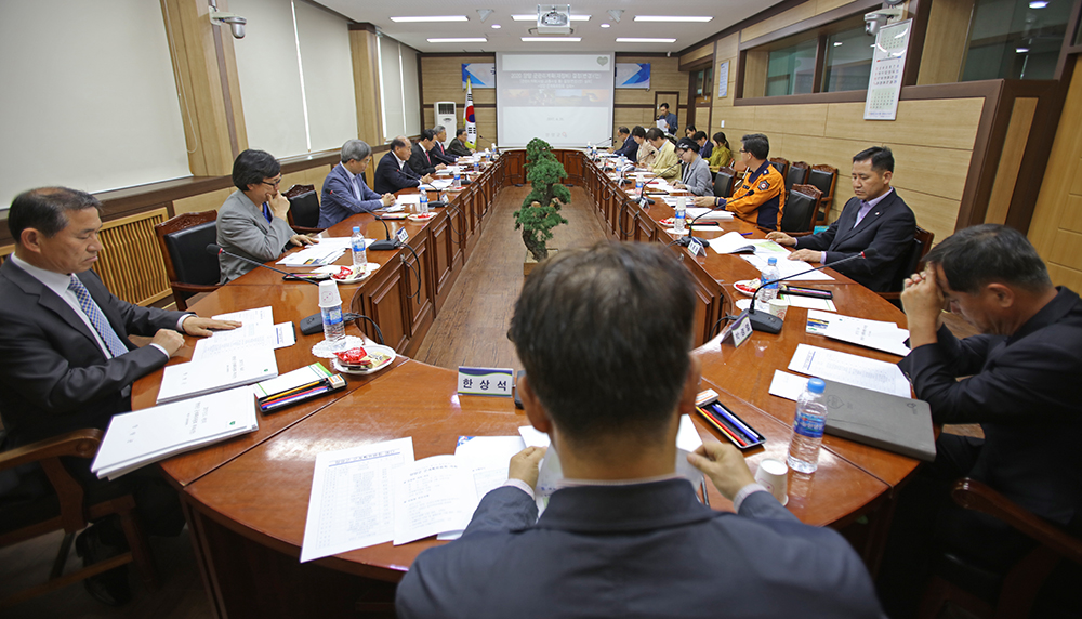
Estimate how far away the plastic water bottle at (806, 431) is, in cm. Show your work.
Endpoints: (817, 378), (800, 472)
Real span ~ 19.6 cm
Span in pixels = sqrt((817 - 800)**2 + (472 - 378)**2) = 96 px
Focal length ~ 530 px
Depth = focal length * real span / span in pixels = 530 * 19.6 / 96 = 108.2 cm
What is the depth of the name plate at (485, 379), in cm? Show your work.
Endpoints: (458, 379), (513, 383)
Real span ~ 14.6 cm
Span in pixels = sqrt((513 - 458)**2 + (383 - 379)**2) = 55 px
Depth = focal length * real span / span in pixels = 530 * 14.6 / 55 = 140.7 cm
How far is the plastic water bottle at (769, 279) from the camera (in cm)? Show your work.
Endpoints: (775, 257), (765, 303)
Real span ~ 18.1 cm
Span in pixels = sqrt((775 - 765)**2 + (303 - 257)**2) = 47 px
Depth = focal length * real span / span in pixels = 530 * 18.1 / 47 = 204.1 cm
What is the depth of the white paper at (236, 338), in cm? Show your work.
Endpoints: (193, 353), (276, 339)
Real span ~ 27.4 cm
Span in pixels = sqrt((276 - 193)**2 + (353 - 339)**2) = 84 px
Depth = focal length * real span / span in pixels = 530 * 27.4 / 84 = 172.9 cm
